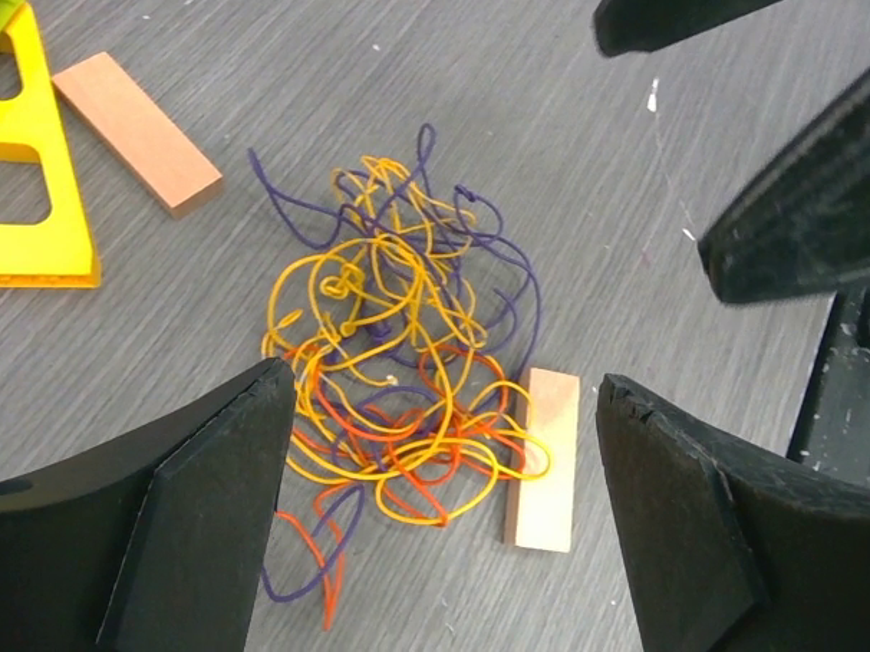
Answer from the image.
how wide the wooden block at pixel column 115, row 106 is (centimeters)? Approx. 2.6 centimeters.
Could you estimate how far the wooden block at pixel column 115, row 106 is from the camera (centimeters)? Approx. 25.7 centimeters.
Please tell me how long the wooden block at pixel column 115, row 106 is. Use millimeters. Approx. 78 millimeters.
